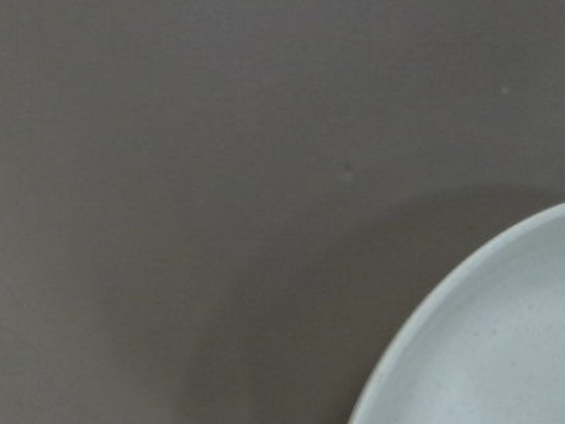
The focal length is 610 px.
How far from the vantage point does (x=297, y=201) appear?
171mm

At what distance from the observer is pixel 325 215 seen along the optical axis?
0.570 feet

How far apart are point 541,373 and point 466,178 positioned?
0.204 feet

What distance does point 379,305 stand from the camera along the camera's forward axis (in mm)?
179

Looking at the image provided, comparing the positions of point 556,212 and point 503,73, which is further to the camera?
point 503,73

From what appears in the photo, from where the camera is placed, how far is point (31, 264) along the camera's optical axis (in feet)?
0.474

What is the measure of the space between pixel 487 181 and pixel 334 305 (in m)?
0.064

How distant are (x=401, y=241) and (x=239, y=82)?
66 mm

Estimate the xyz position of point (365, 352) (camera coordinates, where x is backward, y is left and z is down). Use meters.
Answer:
(-0.177, -0.024, 0.041)

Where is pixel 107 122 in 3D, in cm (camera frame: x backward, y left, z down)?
(-15.3, 4.3, -2.2)

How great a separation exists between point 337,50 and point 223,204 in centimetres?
5.5

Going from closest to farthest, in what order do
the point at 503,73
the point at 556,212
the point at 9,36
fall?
the point at 9,36 < the point at 556,212 < the point at 503,73

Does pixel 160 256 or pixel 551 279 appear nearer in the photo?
pixel 160 256

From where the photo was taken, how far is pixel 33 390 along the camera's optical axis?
144 millimetres

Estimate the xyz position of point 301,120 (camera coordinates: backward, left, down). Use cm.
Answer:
(-17.2, -0.5, -2.5)

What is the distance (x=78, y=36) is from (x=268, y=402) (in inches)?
4.17

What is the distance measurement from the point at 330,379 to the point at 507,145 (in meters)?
0.093

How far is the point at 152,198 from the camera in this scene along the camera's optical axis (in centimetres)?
15.7

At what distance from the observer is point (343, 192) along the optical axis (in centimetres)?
17.6

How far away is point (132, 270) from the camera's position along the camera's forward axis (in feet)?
0.505

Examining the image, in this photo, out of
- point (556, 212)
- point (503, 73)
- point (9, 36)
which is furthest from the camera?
point (503, 73)

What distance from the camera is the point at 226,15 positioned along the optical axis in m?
0.166

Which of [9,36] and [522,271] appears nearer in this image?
[9,36]
